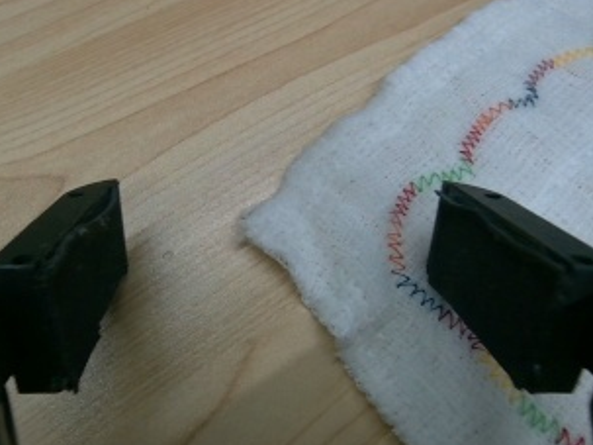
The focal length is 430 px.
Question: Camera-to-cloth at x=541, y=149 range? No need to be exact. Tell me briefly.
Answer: The cloth at x=541, y=149 sits about 0.13 m away.

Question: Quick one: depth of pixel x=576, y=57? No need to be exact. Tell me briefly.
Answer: Its depth is about 0.14 m.

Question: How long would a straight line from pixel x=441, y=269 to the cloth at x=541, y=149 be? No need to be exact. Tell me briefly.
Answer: They're about 0.06 m apart.

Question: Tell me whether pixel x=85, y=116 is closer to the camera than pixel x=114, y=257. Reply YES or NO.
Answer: NO

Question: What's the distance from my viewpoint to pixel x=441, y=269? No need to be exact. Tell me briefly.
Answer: Pixel x=441, y=269 sits about 0.09 m away.

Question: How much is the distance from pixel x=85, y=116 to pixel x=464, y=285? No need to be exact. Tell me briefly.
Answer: Looks like 0.10 m.

